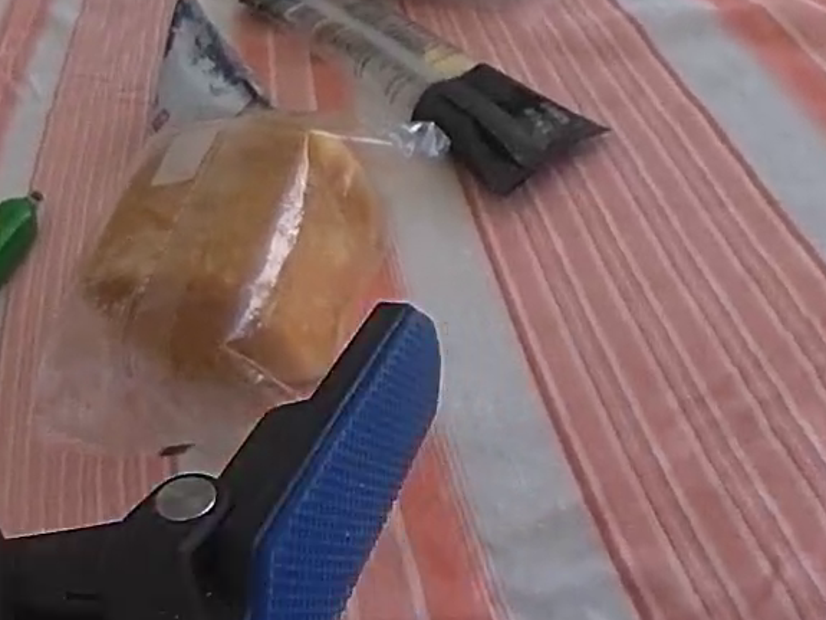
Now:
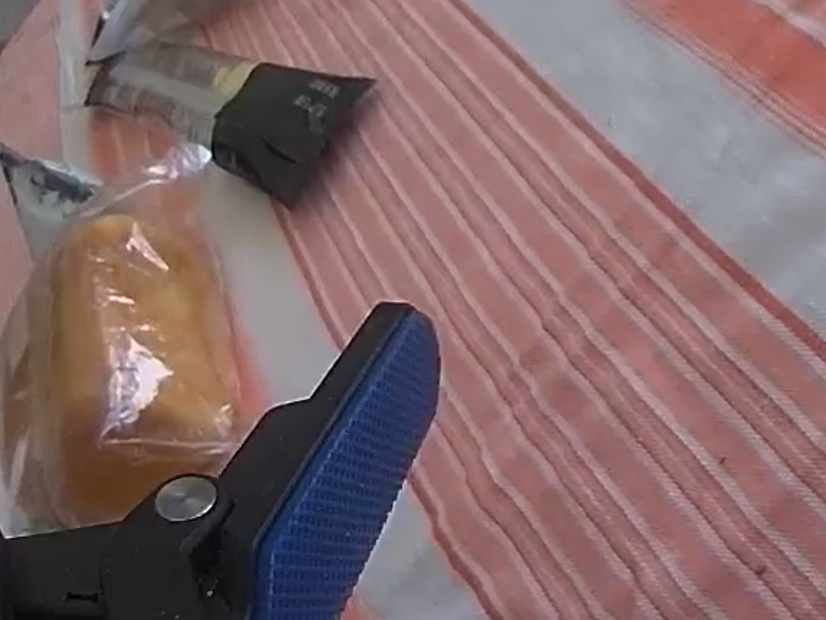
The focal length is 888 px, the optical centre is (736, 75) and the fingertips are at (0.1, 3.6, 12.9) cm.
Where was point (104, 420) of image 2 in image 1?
[230, 327]
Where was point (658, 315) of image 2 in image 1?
out of view
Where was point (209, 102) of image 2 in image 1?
[419, 69]
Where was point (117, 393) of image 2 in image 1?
[251, 306]
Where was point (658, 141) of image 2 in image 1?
out of view
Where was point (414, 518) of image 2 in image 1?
[563, 486]
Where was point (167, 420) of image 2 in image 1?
[283, 353]
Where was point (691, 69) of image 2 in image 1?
out of view
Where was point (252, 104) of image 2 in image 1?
[474, 93]
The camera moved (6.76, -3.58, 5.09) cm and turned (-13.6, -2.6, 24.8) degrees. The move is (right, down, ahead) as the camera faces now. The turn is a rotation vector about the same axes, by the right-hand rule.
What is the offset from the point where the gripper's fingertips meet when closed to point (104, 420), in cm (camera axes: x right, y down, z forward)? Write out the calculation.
In image 1: (230, 327)
Lens distortion: too large to triangulate
Depth by eye ≈ 16.3 cm
Right of the camera ≈ -15.4 cm
Down from the camera ≈ 8.4 cm
Offset = (right, down, depth) - fingertips = (-15.4, 8.4, 16.3) - (0.1, 3.6, 12.9) = (-15.5, 4.8, 3.4) cm
If I closed now, would that point be between the fingertips? no
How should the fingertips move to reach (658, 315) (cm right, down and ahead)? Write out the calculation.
In image 1: out of view, so can't triangulate
Depth by eye ≈ 16.1 cm
Right of the camera ≈ -1.5 cm
Down from the camera ≈ 4.5 cm
Offset = (right, down, depth) - fingertips = (-1.5, 4.5, 16.1) - (0.1, 3.6, 12.9) = (-1.6, 0.9, 3.2) cm
If I closed now, would that point be between the fingertips? no
